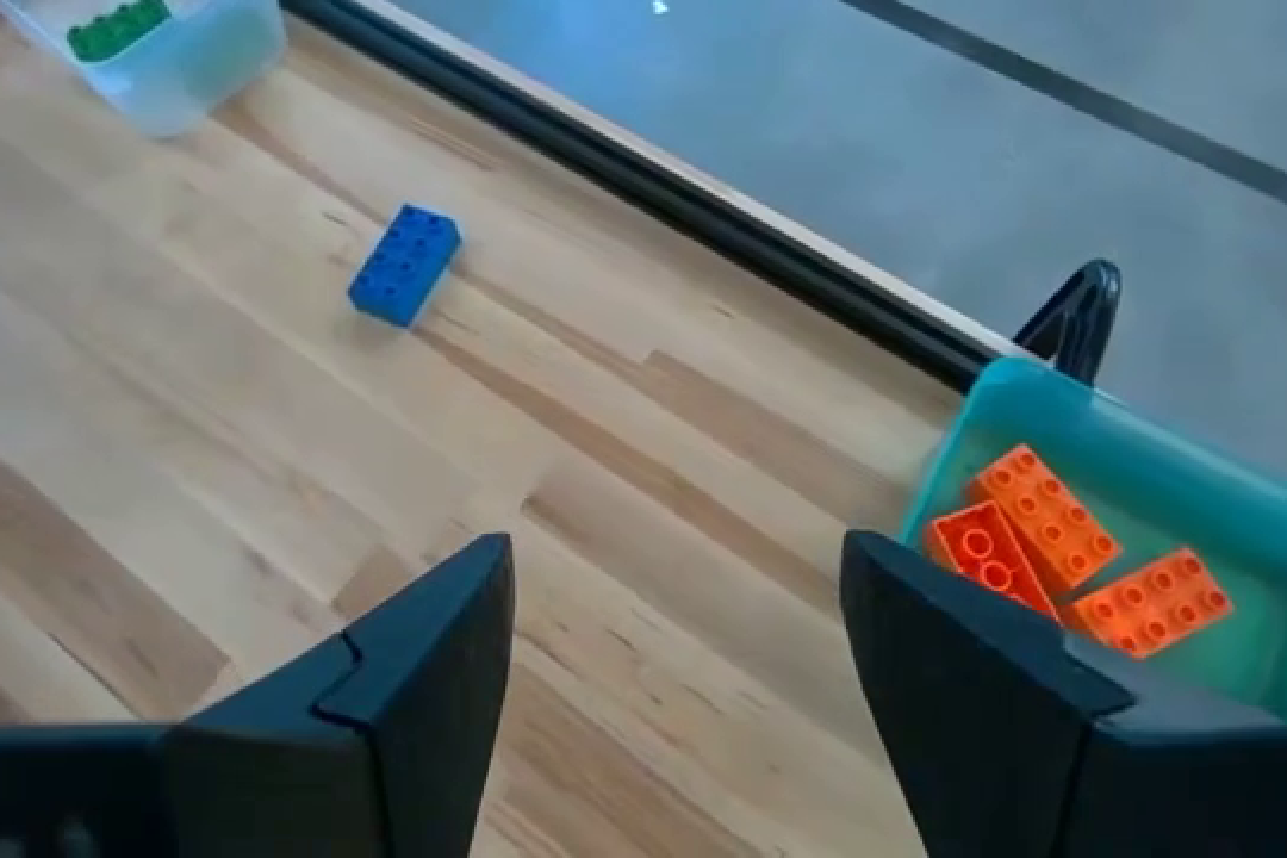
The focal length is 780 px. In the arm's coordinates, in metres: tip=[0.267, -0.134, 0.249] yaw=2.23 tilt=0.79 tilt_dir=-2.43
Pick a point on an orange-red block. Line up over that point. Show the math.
Orange-red block: pixel (1161, 604)
Where the gripper would land: (669, 712)
Gap right in the image ≈ 0.221 m
Gap up in the image ≈ 0.042 m
Image right, in the arm's axes = (cos(yaw), sin(yaw)) = (cos(2.23), sin(2.23)) = (-0.612, 0.790)
Image up, in the arm's axes = (-sin(yaw), cos(yaw)) = (-0.790, -0.612)
Move = gap right * image right + gap up * image up = 0.221 * (-0.612, 0.790) + 0.042 * (-0.790, -0.612) = (-0.168, 0.149) m
Goal = tip + move = (0.267, -0.134) + (-0.168, 0.149) = (0.099, 0.015) m
Distance to move = sqrt((-0.168)^2 + 0.149^2) = 0.225 m
Lined up before the move (within 0.02 m)? 0.225 >= 0.02, so no
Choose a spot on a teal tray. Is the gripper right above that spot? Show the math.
Teal tray: pixel (1173, 499)
Where the gripper would land: (669, 712)
Gap right in the image ≈ 0.237 m
Gap up in the image ≈ 0.089 m
Image right, in the arm's axes = (cos(yaw), sin(yaw)) = (cos(2.23), sin(2.23)) = (-0.612, 0.790)
Image up, in the arm's axes = (-sin(yaw), cos(yaw)) = (-0.790, -0.612)
Move = gap right * image right + gap up * image up = 0.237 * (-0.612, 0.790) + 0.089 * (-0.790, -0.612) = (-0.215, 0.133) m
Goal = tip + move = (0.267, -0.134) + (-0.215, 0.133) = (0.052, -0.001) m
Distance to move = sqrt((-0.215)^2 + 0.133^2) = 0.253 m
Lined up (within 0.02 m)? 0.253 >= 0.02, so no
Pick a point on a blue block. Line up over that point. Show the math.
Blue block: pixel (411, 258)
Where the gripper would land: (669, 712)
Gap right in the image ≈ -0.134 m
Gap up in the image ≈ 0.232 m
Image right, in the arm's axes = (cos(yaw), sin(yaw)) = (cos(2.23), sin(2.23)) = (-0.612, 0.790)
Image up, in the arm's axes = (-sin(yaw), cos(yaw)) = (-0.790, -0.612)
Move = gap right * image right + gap up * image up = -0.134 * (-0.612, 0.790) + 0.232 * (-0.790, -0.612) = (-0.101, -0.248) m
Goal = tip + move = (0.267, -0.134) + (-0.101, -0.248) = (0.166, -0.382) m
Distance to move = sqrt((-0.101)^2 + (-0.248)^2) = 0.268 m
Lined up before the move (within 0.02 m)? 0.268 >= 0.02, so no
